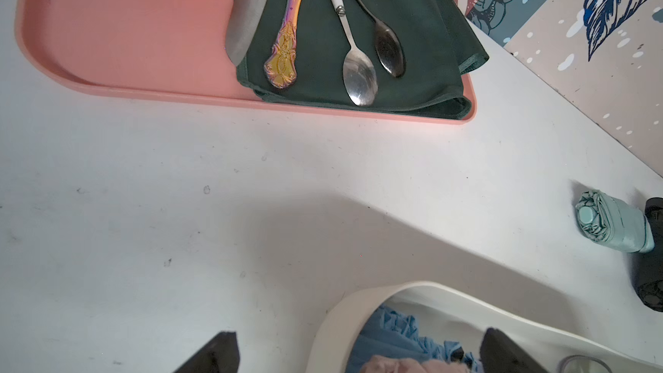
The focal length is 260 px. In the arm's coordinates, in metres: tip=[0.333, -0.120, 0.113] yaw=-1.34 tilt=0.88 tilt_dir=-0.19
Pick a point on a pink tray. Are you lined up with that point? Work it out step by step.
Pink tray: at (114, 34)
Where the gripper would land if lowered straight down: (297, 314)
Offset right in the image ≈ -0.137 m
Offset up in the image ≈ 0.170 m
Image right, in the arm's axes = (cos(yaw), sin(yaw)) = (cos(-1.34), sin(-1.34)) = (0.229, -0.973)
Image up, in the arm's axes = (-sin(yaw), cos(yaw)) = (0.973, 0.229)
Move = offset right × image right + offset up × image up = -0.137 × (0.229, -0.973) + 0.170 × (0.973, 0.229) = (0.134, 0.172) m
Goal = tip + move = (0.333, -0.120) + (0.134, 0.172) = (0.467, 0.052) m
Length of the move = √(0.134² + 0.172²) = 0.218 m
Lined up (within 0.02 m)? 0.218 ≥ 0.02, so no
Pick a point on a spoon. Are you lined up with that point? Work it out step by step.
Spoon: at (358, 70)
Where the gripper would land if lowered straight down: (297, 314)
Offset right in the image ≈ 0.040 m
Offset up in the image ≈ 0.201 m
Image right, in the arm's axes = (cos(yaw), sin(yaw)) = (cos(-1.34), sin(-1.34)) = (0.229, -0.973)
Image up, in the arm's axes = (-sin(yaw), cos(yaw)) = (0.973, 0.229)
Move = offset right × image right + offset up × image up = 0.040 × (0.229, -0.973) + 0.201 × (0.973, 0.229) = (0.205, 0.007) m
Goal = tip + move = (0.333, -0.120) + (0.205, 0.007) = (0.538, -0.113) m
Length of the move = √(0.205² + 0.007²) = 0.205 m
Lined up (within 0.02 m)? 0.205 ≥ 0.02, so no
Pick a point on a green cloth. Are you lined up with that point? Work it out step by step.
Green cloth: at (613, 223)
Where the gripper would land if lowered straight down: (297, 314)
Offset right in the image ≈ 0.400 m
Offset up in the image ≈ 0.089 m
Image right, in the arm's axes = (cos(yaw), sin(yaw)) = (cos(-1.34), sin(-1.34)) = (0.229, -0.973)
Image up, in the arm's axes = (-sin(yaw), cos(yaw)) = (0.973, 0.229)
Move = offset right × image right + offset up × image up = 0.400 × (0.229, -0.973) + 0.089 × (0.973, 0.229) = (0.178, -0.369) m
Goal = tip + move = (0.333, -0.120) + (0.178, -0.369) = (0.511, -0.489) m
Length of the move = √(0.178² + (-0.369)²) = 0.410 m
Lined up (within 0.02 m)? 0.410 ≥ 0.02, so no
